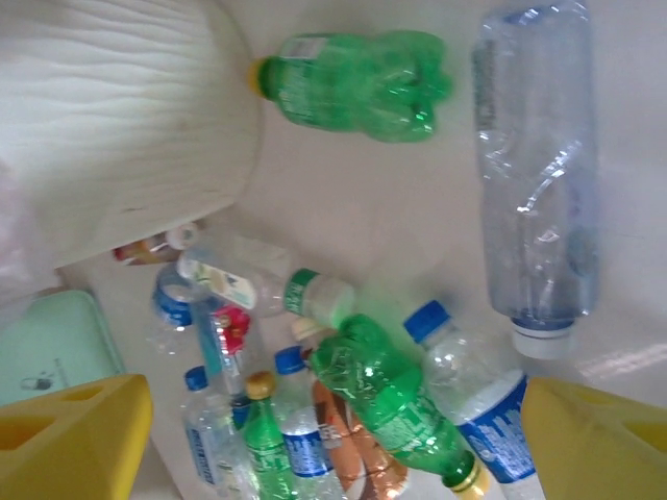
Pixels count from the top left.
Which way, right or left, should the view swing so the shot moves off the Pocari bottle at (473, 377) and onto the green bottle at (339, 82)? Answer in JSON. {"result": "left"}
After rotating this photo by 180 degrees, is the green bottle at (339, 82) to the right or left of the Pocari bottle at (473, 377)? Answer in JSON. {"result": "right"}
